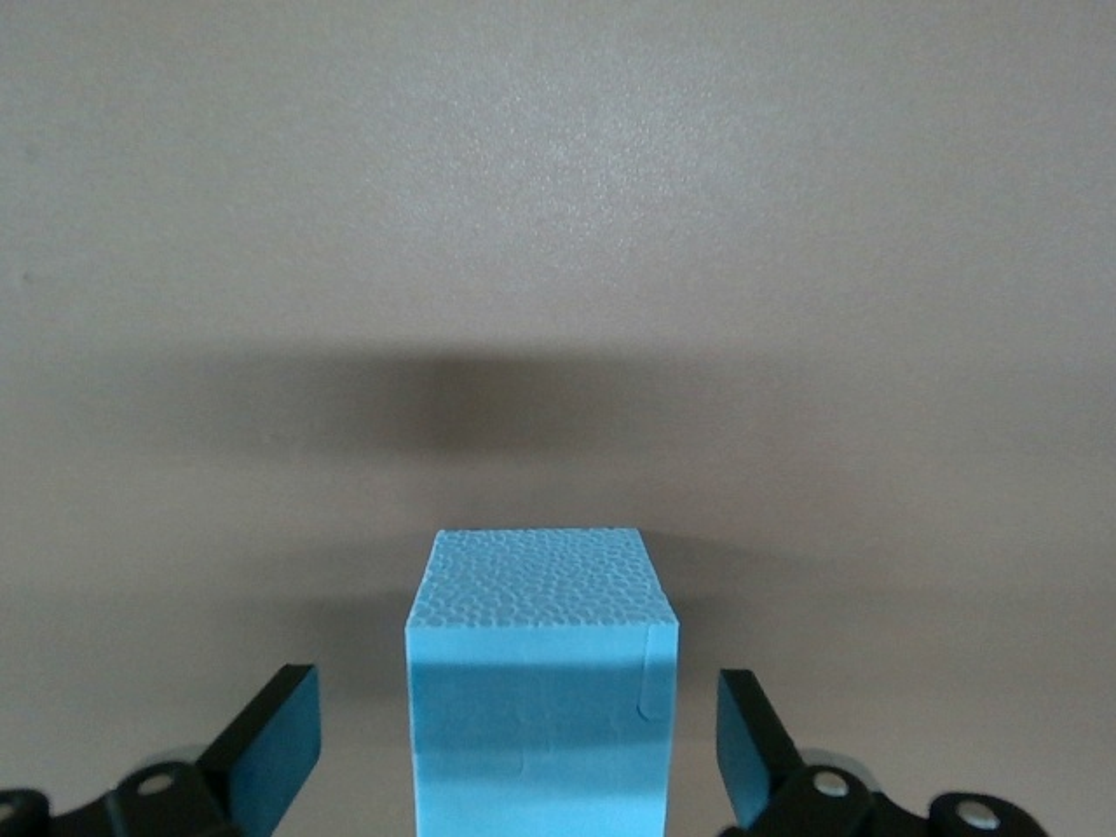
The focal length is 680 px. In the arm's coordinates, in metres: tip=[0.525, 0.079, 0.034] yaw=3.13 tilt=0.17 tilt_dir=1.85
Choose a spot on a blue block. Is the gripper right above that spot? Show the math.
Blue block: at (541, 628)
Where the gripper would land: (521, 681)
Error right in the picture: about 0.006 m
Error up in the picture: about 0.025 m
Picture right, in the arm's axes = (cos(yaw), sin(yaw)) = (cos(3.13), sin(3.13)) = (-1.000, 0.012)
Picture up, in the arm's axes = (-sin(yaw), cos(yaw)) = (-0.012, -1.000)
Move = error right * picture right + error up * picture up = 0.006 * (-1.000, 0.012) + 0.025 * (-0.012, -1.000) = (-0.006, -0.025) m
New position = tip + move = (0.525, 0.079) + (-0.006, -0.025) = (0.519, 0.054) m
Length of the move = sqrt((-0.006)^2 + (-0.025)^2) = 0.026 m
Lined up (within 0.02 m)? 0.026 >= 0.02, so no
